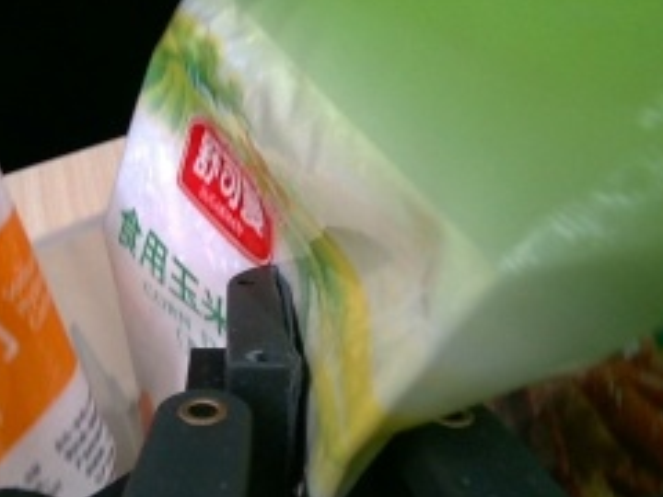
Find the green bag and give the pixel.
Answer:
(498, 147)

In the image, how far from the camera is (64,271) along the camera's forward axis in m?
0.182

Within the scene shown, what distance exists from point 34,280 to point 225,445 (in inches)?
3.41

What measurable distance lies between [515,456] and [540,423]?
10.0 cm

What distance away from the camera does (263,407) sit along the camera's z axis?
7.5 centimetres

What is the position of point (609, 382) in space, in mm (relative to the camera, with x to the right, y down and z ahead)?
(60, 30, 143)

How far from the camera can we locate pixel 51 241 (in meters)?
0.176

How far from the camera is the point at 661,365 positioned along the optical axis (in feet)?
0.433

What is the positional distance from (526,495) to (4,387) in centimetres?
10.5

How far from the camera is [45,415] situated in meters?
0.126

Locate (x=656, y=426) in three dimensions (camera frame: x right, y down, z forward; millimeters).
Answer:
(63, 36, 130)

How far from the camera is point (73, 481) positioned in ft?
0.434

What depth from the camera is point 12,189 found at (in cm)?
32.1

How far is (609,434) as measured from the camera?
0.460 feet
